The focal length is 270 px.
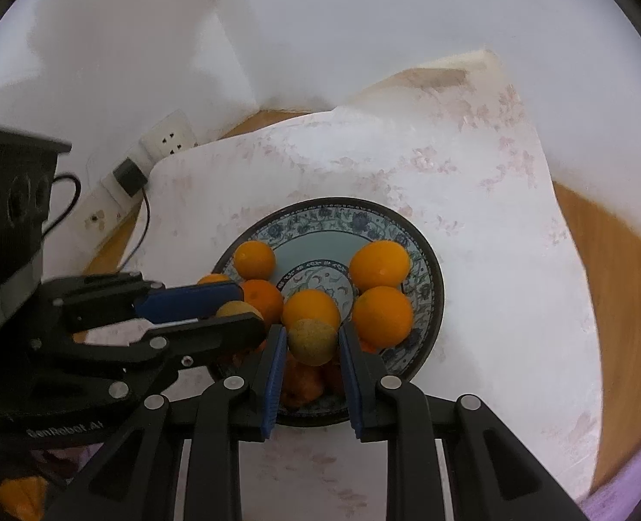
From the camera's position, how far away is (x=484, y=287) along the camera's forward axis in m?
0.163

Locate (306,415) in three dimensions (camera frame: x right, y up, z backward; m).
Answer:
(-0.007, -0.086, -0.129)

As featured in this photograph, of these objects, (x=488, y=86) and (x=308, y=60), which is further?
(x=308, y=60)

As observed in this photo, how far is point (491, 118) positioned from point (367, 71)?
163mm

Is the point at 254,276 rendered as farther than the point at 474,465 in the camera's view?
Yes

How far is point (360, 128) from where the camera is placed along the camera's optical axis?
12.39 inches

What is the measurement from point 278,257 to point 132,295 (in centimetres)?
12.6

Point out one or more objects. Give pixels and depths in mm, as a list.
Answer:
- speckled tan fruit (312, 341): 107 mm

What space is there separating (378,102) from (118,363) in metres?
0.360

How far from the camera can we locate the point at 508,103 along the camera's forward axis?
179 millimetres

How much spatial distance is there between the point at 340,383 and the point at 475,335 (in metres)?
0.093

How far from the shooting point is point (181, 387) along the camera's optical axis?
0.170m

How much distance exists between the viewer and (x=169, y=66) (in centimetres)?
30.5

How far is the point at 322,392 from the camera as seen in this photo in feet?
0.443

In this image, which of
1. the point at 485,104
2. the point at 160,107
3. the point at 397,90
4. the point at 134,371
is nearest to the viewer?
the point at 134,371

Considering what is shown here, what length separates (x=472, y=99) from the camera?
208 mm

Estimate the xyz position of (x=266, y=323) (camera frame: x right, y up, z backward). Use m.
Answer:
(-0.033, -0.039, -0.159)

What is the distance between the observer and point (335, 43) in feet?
0.849
